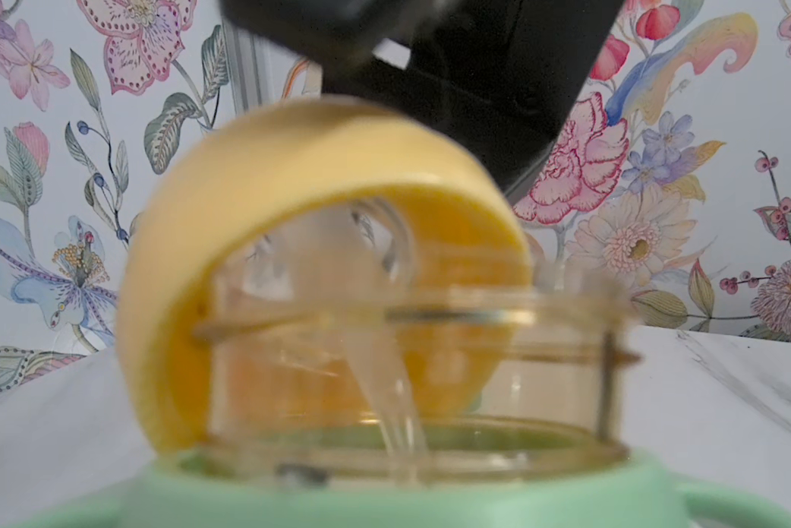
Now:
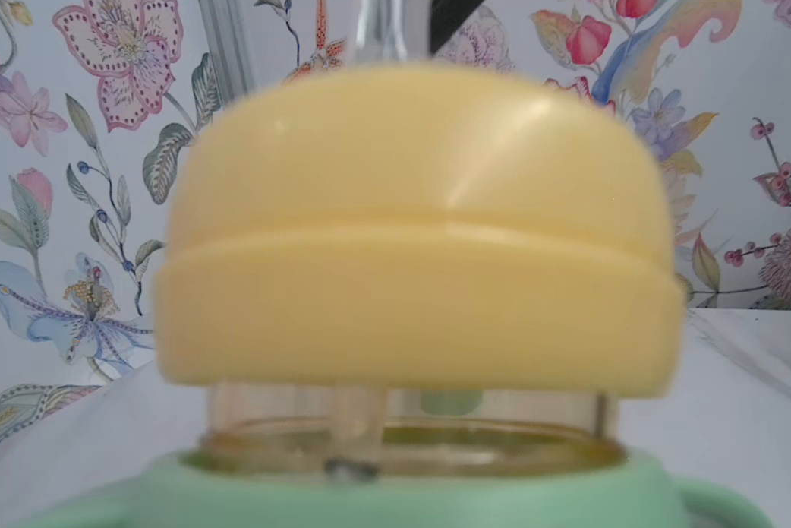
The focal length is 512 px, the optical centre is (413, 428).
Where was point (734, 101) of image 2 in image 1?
[742, 132]
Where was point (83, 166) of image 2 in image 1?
[83, 126]
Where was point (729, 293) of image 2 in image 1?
[721, 320]
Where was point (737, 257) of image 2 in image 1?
[732, 285]
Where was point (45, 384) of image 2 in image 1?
[27, 348]
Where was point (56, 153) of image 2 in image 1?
[56, 110]
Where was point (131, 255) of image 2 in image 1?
[126, 224]
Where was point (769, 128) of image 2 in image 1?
[773, 162]
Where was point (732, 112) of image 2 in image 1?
[739, 143]
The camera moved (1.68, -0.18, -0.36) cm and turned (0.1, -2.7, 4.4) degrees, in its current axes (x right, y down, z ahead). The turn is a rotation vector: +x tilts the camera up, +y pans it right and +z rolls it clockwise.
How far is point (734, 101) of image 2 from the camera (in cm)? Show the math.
In image 1: (742, 132)
Lens distortion: small, but non-square pixels can throw off triangulation
Estimated depth ≈ 51.0 cm
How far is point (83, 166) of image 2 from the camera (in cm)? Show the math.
In image 1: (83, 126)
Lens distortion: small, but non-square pixels can throw off triangulation
Estimated depth ≈ 56.2 cm
